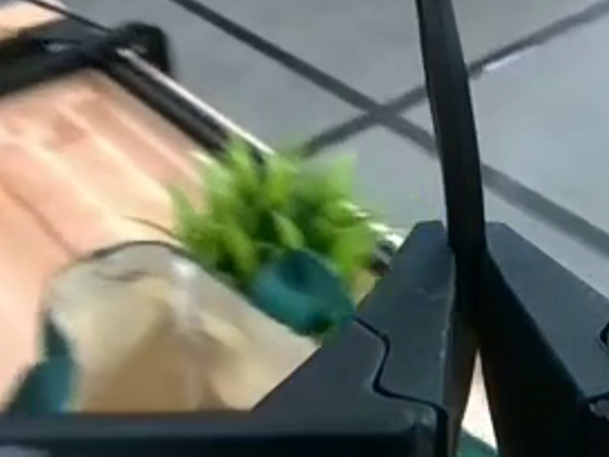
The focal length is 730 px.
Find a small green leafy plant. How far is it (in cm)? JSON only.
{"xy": [273, 208], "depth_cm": 33.0}
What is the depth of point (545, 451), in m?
0.075
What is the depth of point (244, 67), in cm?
234.5
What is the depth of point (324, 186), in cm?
34.3
